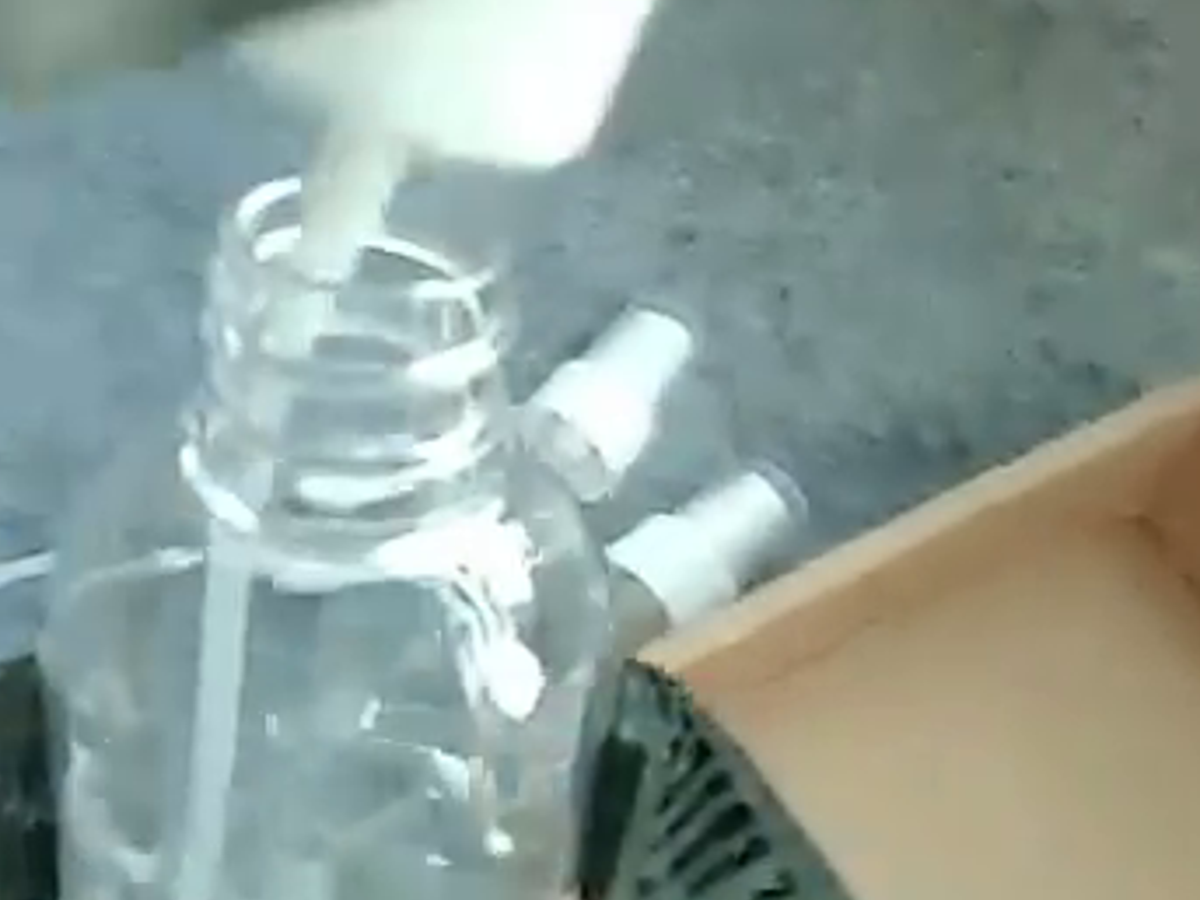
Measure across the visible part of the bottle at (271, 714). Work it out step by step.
Real size ~ 4.2 cm
Endpoints: (57, 714), (586, 714)
Size in pixels = 586 - 57 = 529 px
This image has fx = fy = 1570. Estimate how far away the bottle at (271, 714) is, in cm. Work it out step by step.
Depth = focal length * real size / size in pixels = 1570 * 4.2 / 529 = 12.5 cm
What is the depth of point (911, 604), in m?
0.28
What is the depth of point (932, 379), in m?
0.32
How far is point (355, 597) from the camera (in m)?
0.12
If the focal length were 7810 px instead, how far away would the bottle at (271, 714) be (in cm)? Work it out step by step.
Depth = focal length * real size / size in pixels = 7810 * 4.2 / 529 = 62.0 cm
